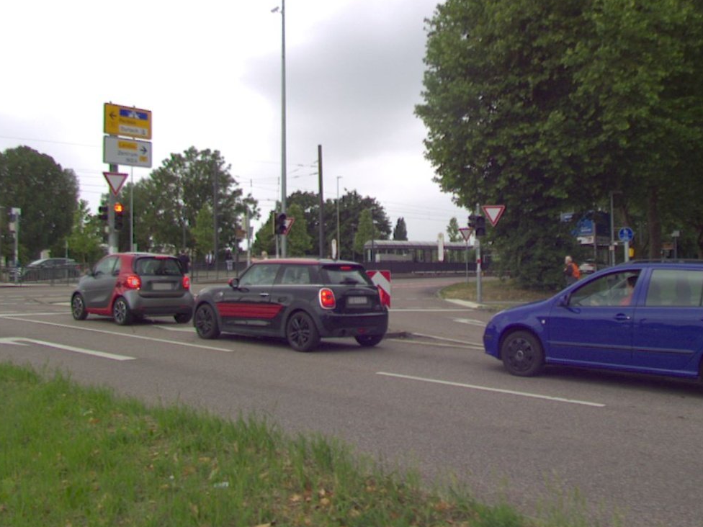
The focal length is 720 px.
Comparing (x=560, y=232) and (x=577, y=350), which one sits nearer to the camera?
(x=577, y=350)

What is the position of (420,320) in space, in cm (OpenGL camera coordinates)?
(176, -141, -1812)

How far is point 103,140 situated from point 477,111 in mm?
14309

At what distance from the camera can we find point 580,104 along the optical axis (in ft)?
88.7

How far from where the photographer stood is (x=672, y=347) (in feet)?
24.5

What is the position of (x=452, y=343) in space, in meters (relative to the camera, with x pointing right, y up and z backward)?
(1.82, -1.39, -12.85)

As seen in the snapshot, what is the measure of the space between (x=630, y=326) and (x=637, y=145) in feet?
68.3

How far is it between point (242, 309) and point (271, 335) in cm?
78

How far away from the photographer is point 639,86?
27.8m

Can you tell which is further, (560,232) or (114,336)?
(560,232)

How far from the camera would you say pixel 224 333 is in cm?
1329

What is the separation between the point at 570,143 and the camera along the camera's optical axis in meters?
27.1

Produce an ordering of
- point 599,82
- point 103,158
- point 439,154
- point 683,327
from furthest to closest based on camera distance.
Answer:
point 439,154 > point 599,82 > point 103,158 > point 683,327

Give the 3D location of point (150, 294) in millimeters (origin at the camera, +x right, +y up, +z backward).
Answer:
(-4220, -619, -15458)

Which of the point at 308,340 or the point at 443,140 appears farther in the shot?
the point at 443,140

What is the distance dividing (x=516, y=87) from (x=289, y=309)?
1991 centimetres

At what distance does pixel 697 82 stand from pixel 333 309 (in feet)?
75.7

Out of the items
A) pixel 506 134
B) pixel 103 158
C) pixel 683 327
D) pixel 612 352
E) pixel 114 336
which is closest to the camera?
pixel 683 327

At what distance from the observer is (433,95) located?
29653mm

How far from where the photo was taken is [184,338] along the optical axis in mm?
13023

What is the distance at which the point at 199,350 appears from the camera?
11212mm

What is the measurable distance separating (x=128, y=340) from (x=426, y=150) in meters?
24.1

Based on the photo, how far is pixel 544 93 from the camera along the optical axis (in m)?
28.7
